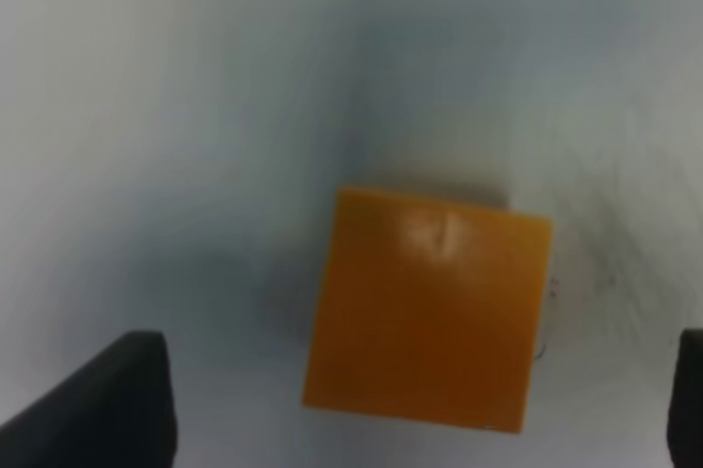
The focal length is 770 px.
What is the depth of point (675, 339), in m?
0.165
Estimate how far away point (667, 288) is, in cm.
16.4
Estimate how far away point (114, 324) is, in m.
0.159
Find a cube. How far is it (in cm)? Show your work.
Location: (429, 309)
Edge pixels: (320, 294), (536, 326)
Size in the image = √((536 - 320)² + (326 - 294)²) = 218 px
Real size ≈ 4.0 cm
Distance = focal length · real size / size in the image = 770 · 4.0 / 218 = 14.1 cm
